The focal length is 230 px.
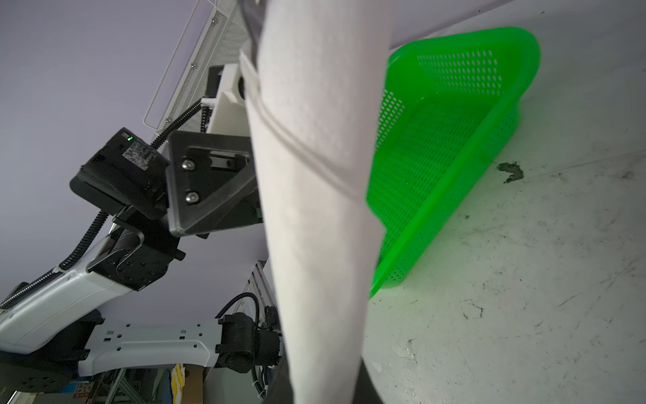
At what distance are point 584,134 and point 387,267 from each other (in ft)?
0.822

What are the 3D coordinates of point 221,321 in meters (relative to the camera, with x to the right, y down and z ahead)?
(-0.193, 0.234, 0.449)

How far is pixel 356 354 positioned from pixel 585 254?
287 mm

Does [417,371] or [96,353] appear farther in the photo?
[96,353]

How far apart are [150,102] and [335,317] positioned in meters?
0.679

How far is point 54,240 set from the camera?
537 mm

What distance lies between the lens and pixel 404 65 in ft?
1.332

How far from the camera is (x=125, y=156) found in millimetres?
202

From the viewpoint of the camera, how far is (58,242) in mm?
540

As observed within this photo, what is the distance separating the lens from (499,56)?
26.5cm

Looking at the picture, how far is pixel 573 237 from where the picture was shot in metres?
0.224

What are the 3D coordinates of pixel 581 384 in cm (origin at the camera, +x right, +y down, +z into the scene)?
(22.0, 14.9, 19.0)

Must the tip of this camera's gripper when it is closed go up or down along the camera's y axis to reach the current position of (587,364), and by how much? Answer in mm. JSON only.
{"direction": "down", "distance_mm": 83}

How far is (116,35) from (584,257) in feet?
2.766

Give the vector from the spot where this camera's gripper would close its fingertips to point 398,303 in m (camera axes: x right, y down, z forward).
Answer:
(0.119, 0.102, 0.246)

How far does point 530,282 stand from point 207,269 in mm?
789

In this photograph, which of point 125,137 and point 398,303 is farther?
point 398,303

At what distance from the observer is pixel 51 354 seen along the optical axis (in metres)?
0.311

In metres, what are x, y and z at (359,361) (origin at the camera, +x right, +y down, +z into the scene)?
(0.011, 0.043, 0.063)

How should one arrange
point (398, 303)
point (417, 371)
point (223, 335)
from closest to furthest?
point (417, 371) < point (398, 303) < point (223, 335)

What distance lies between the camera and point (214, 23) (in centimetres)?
55.1

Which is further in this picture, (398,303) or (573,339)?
(398,303)

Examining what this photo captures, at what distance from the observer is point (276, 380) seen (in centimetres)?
6.3

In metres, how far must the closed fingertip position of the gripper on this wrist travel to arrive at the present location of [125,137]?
0.228

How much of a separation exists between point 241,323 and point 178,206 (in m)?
0.400

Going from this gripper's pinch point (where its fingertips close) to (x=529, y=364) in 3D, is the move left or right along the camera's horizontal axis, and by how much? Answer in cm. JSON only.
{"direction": "right", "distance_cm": 20.2}

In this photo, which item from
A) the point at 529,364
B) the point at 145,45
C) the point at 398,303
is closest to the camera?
the point at 529,364
